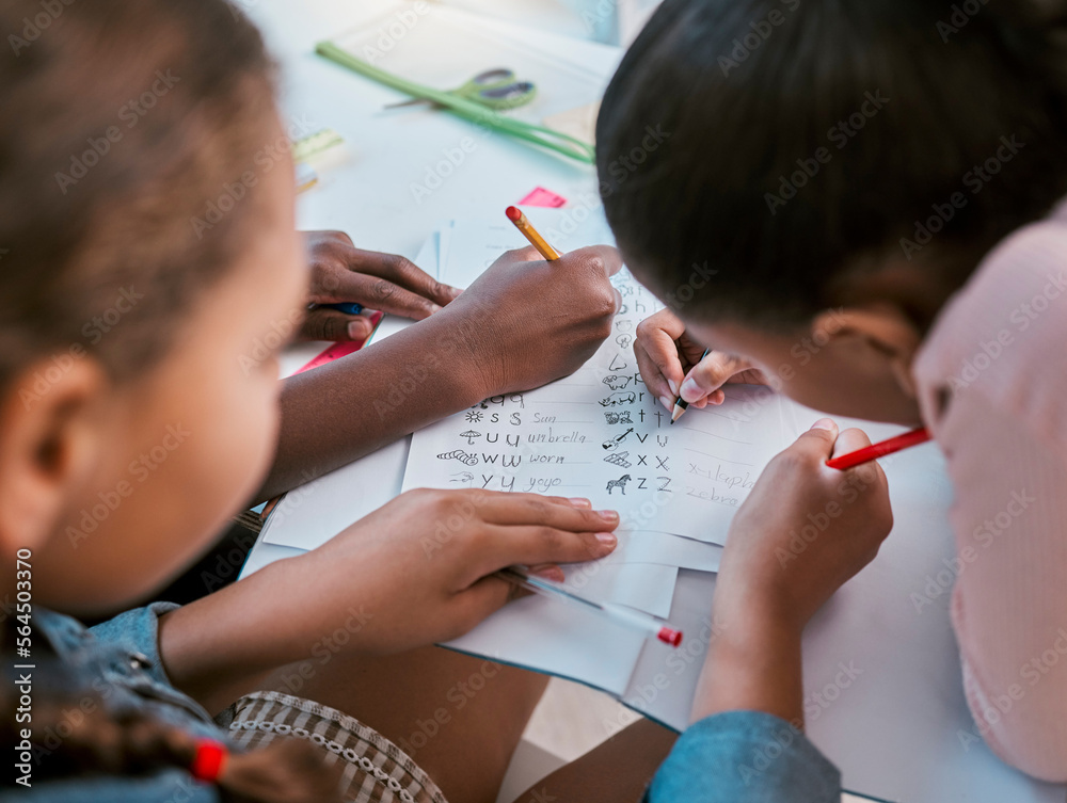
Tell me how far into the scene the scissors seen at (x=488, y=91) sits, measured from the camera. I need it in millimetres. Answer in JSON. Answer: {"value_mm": 820}
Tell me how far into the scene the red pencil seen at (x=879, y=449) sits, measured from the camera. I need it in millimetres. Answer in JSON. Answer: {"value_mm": 479}
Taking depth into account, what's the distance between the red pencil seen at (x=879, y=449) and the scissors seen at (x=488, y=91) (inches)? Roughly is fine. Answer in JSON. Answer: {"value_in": 18}
